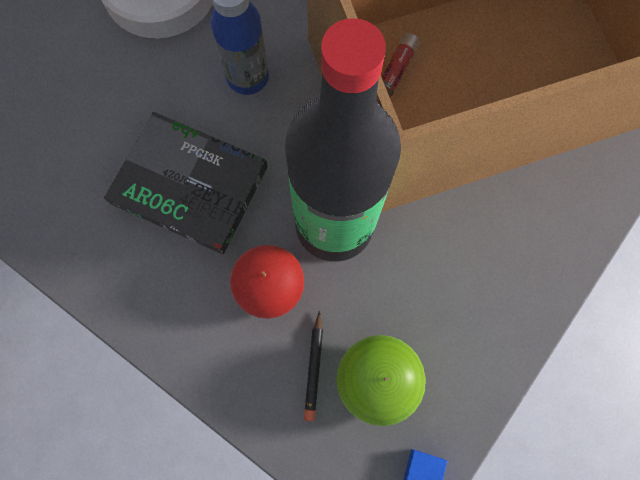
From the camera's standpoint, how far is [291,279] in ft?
1.646

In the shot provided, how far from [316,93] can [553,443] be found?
0.839 metres

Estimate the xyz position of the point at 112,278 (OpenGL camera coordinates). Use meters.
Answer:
(-0.194, -0.036, -0.554)

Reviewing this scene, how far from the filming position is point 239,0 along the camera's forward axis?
47.7cm

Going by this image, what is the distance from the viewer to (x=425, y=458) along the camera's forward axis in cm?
50.1

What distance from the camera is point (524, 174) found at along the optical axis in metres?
0.582

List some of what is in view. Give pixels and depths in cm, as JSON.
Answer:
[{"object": "pen", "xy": [313, 370], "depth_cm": 52.5}, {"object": "battery", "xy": [399, 62], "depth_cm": 58.8}]

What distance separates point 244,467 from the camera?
108.1 centimetres

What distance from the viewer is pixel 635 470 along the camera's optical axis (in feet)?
3.554

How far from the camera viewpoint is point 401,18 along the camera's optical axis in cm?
62.1

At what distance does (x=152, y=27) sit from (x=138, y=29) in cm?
1.7

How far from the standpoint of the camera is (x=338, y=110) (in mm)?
310

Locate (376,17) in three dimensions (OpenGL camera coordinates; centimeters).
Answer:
(5.8, 22.8, -60.7)

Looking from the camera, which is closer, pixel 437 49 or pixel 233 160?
pixel 233 160

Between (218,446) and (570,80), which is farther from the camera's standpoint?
(218,446)

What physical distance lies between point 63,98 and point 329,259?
31.6 centimetres

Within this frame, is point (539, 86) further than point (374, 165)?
Yes

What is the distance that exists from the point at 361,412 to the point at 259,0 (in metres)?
0.432
